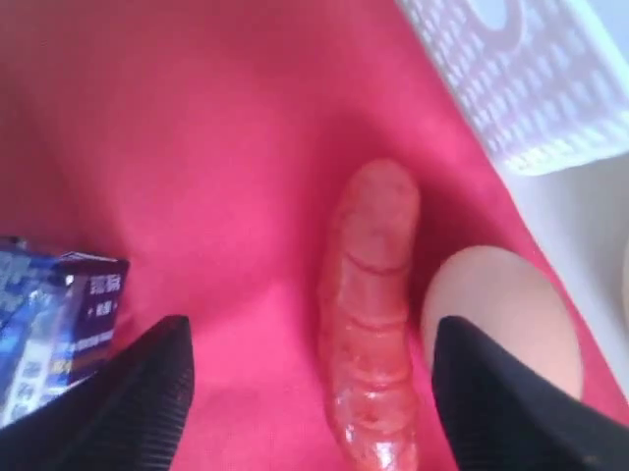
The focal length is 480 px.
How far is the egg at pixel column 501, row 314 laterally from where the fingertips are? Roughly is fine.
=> 5 cm to the right
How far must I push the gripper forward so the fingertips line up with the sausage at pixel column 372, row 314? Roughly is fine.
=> 2 cm
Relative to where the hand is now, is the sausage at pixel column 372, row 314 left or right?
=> right
